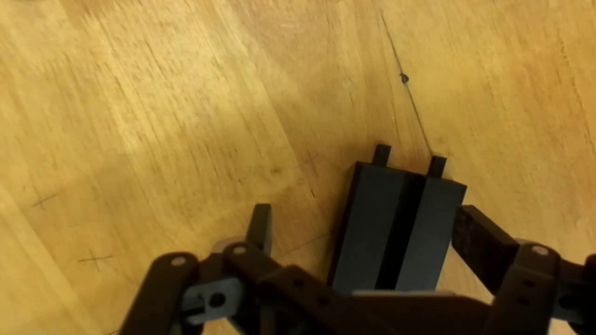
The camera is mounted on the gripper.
How far is point (176, 311) located from point (319, 230)?
1: 13.0 cm 2: 8.2 cm
1
Give me the direct distance from point (433, 62) to point (25, 70).
1: 8.5 cm 2: 5.2 cm 3: 22.2 cm 4: 13.7 cm
3
Work out how far point (25, 70) is from the camera's viewpoint.
1: 55.3 cm 2: 31.6 cm 3: 96.7 cm 4: 18.1 cm
4
At what distance from the camera does point (433, 62) appear?
1: 19.6 cm 2: 28.5 cm
1
What's the depth to point (579, 231)?
1: 39.7 cm 2: 22.5 cm
2
distance camera point (140, 199)
1: 19.7 cm 2: 27.8 cm
1
For this photo, is point (319, 230) or point (176, 311) closer to the camera?
1: point (319, 230) 2: point (176, 311)
2
